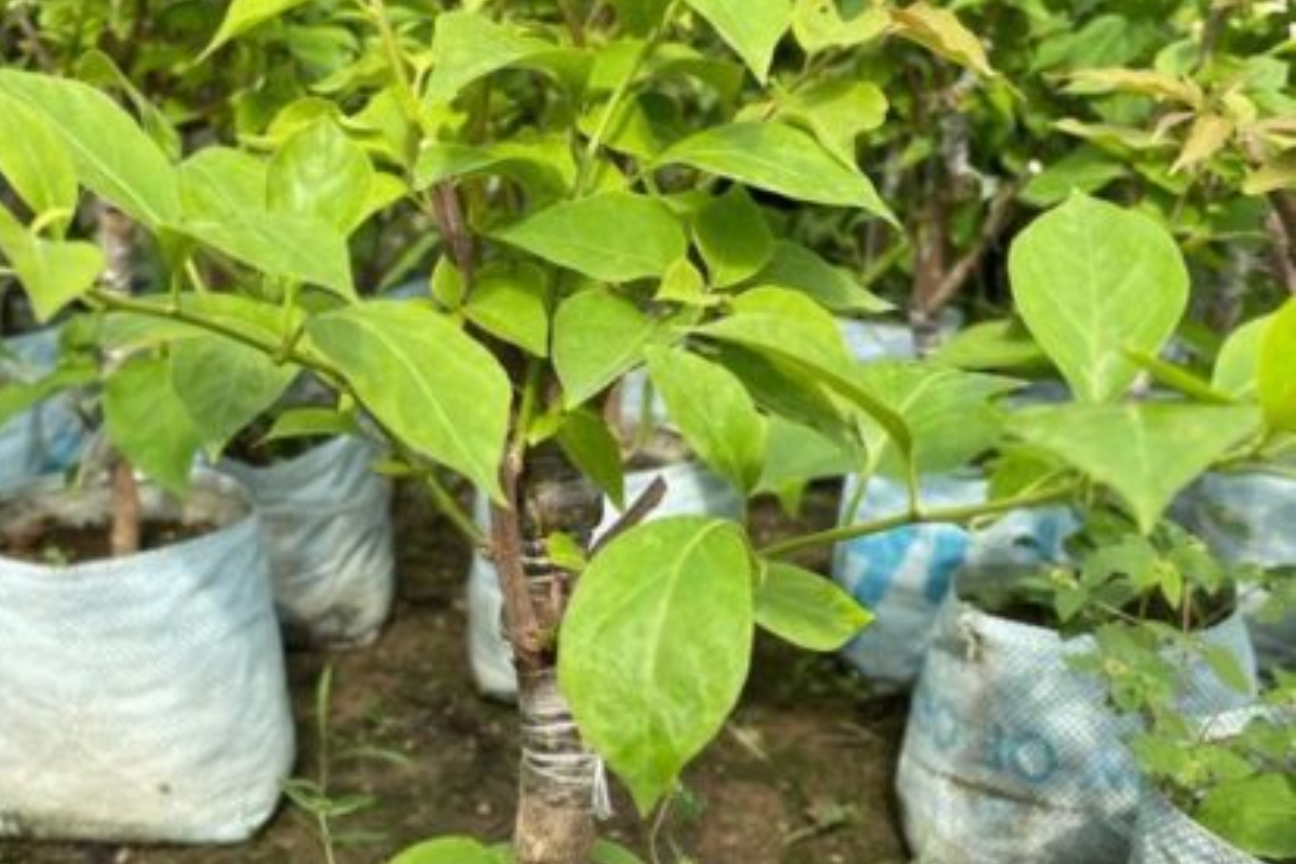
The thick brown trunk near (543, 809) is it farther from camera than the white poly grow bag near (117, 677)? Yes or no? no
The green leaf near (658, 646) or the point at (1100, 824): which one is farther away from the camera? the point at (1100, 824)
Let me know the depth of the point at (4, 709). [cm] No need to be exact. 157 centimeters
